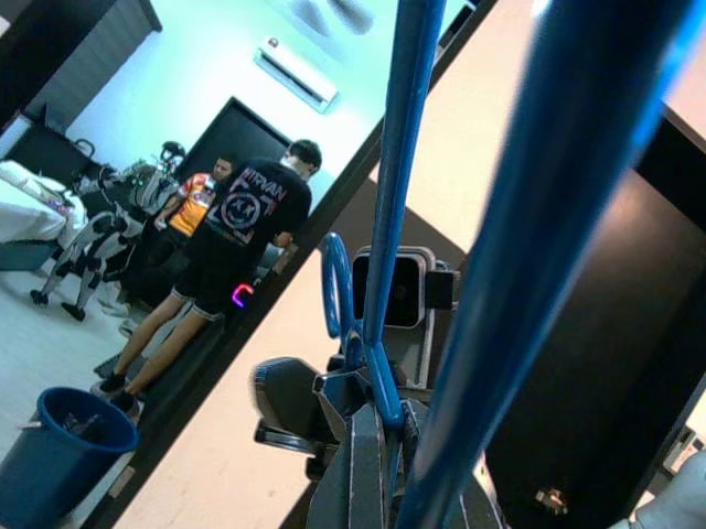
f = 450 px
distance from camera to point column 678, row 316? 1352 mm
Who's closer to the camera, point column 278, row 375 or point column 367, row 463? Point column 367, row 463
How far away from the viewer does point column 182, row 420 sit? 1066 mm
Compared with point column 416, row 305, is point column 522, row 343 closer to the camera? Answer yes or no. Yes
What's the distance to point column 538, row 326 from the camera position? 60 mm
